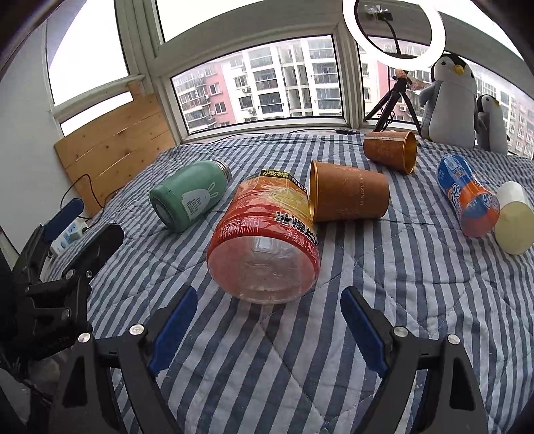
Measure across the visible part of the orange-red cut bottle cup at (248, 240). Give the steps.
Actual span ≈ 7.5 cm
Opposite edges: (207, 248), (314, 229)
Span in the image = √((314 - 207)² + (248 - 229)²) = 109 px
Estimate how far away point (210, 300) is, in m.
0.183
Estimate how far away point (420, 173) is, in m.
0.276
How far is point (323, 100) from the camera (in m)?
0.544
